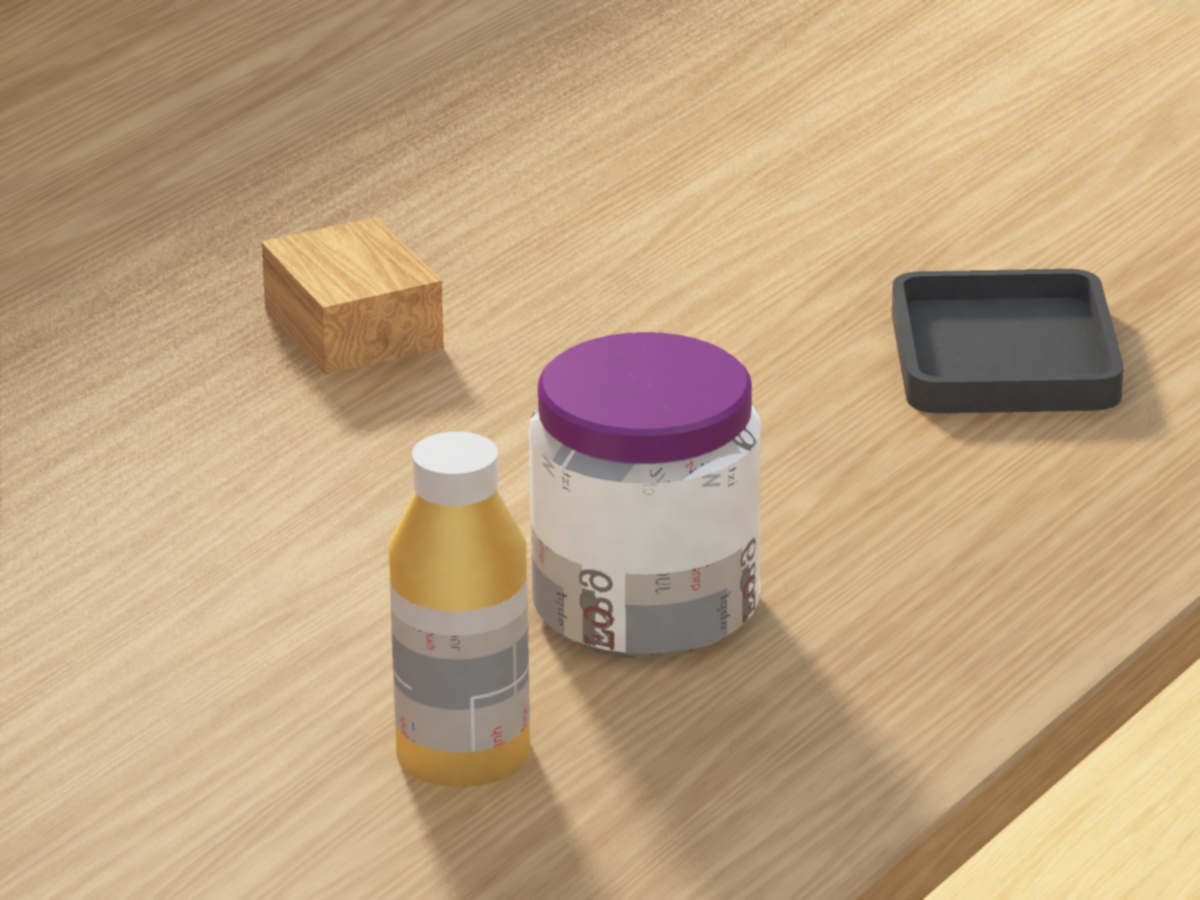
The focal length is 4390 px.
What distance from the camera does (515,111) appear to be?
208.6cm

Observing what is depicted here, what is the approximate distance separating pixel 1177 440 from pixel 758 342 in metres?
0.191

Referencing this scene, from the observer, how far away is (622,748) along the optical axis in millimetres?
1604

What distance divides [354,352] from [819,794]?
374mm

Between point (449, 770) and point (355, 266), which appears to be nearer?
point (449, 770)

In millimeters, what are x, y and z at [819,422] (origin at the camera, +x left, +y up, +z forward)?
(-91, 11, 1818)

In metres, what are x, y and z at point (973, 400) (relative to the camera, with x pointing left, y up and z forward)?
(-0.155, 0.021, 1.821)

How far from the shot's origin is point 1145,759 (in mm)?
3222

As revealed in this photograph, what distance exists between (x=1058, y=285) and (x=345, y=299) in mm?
311

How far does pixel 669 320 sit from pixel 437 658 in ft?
1.230

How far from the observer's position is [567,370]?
64.92 inches

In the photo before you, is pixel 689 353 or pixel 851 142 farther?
pixel 851 142

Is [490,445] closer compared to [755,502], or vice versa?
[490,445]

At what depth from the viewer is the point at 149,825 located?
1.563 metres

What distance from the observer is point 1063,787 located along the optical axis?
3191mm

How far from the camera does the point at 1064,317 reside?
1.891 metres

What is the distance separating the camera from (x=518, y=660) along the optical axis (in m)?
1.571
